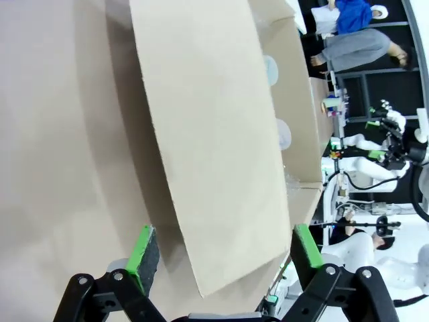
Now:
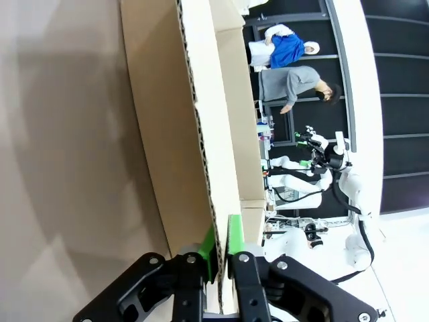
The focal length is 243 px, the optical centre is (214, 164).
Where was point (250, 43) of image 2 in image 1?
[312, 10]
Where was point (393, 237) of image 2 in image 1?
out of view
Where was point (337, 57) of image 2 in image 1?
[407, 23]
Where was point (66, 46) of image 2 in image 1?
out of view
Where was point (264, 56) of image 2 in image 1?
[329, 22]
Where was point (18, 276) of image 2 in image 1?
out of view
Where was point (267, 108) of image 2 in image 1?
[340, 80]
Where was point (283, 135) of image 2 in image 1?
[359, 109]
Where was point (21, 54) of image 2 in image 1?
out of view
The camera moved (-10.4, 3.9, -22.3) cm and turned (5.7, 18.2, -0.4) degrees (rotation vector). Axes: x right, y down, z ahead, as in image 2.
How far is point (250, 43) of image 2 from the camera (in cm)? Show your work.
Match in image 1: (312, 10)
Lens distortion: too large to triangulate
Estimated depth: about 283.4 cm
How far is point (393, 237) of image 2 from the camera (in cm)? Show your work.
Match in image 1: out of view, so can't triangulate
Estimated depth: about 400.0 cm
